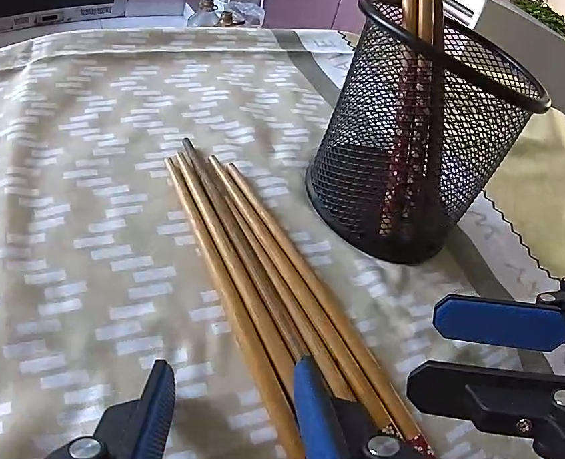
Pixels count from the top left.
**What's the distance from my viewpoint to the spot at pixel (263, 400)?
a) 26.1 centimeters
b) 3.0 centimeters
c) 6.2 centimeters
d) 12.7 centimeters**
d

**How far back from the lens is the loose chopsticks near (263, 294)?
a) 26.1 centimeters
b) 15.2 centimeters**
b

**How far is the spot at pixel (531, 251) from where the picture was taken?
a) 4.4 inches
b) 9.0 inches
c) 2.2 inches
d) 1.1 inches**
b

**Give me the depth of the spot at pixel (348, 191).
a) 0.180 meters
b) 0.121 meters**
a

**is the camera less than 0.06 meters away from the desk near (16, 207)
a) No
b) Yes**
a

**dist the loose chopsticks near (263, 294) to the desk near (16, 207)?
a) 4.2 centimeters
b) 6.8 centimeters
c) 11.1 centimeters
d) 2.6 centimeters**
c

